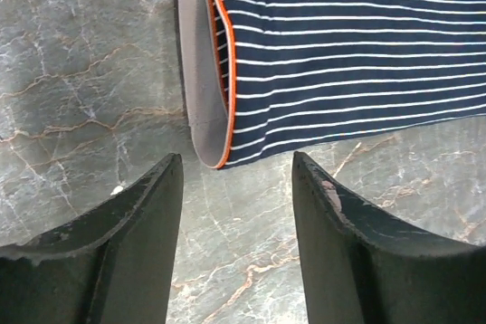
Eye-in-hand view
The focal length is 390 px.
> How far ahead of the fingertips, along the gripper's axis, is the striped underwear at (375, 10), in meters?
It's 0.088 meters.
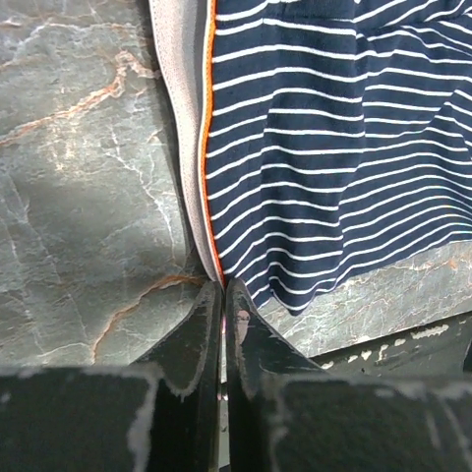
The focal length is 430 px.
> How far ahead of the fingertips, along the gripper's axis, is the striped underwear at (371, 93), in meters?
It's 0.066 meters.
